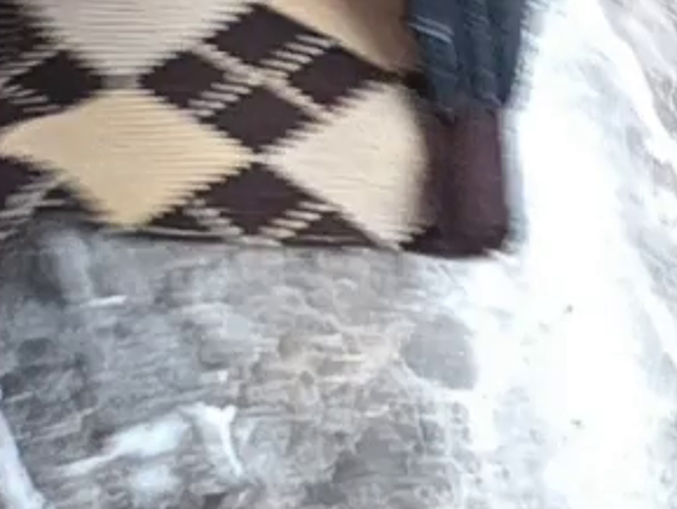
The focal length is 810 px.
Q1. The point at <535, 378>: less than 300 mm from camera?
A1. yes

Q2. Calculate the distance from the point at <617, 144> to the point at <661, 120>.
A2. approx. 14 mm

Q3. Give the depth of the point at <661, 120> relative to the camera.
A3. approx. 183 mm

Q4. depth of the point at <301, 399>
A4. approx. 171 mm

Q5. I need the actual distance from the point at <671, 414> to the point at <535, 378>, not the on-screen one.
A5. approx. 36 mm

